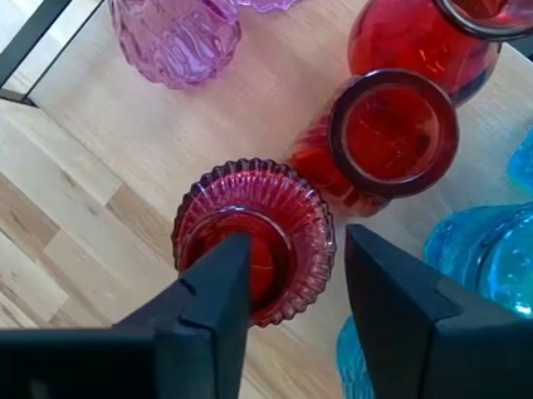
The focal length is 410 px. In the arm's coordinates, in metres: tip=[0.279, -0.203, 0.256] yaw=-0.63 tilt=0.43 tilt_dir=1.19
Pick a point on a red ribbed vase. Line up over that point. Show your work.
Red ribbed vase: pixel (253, 218)
Spot straight below the gripper: (306, 209)
Gap right in the picture: about -0.012 m
Gap up in the picture: about 0.006 m, ignoring height (the point only appears below the landing spot because of the viewpoint)
Picture right, in the arm's axes = (cos(yaw), sin(yaw)) = (cos(-0.63), sin(-0.63)) = (0.808, -0.589)
Picture up, in the arm's axes = (-sin(yaw), cos(yaw)) = (0.589, 0.808)
Move = gap right * picture right + gap up * picture up = -0.012 * (0.808, -0.589) + 0.006 * (0.589, 0.808) = (-0.006, 0.012) m
Target = tip + move = (0.279, -0.203) + (-0.006, 0.012) = (0.273, -0.191) m
Length of the move = sqrt((-0.006)^2 + 0.012^2) = 0.013 m
Already lined up (within 0.02 m)? 0.013 < 0.02, so yes
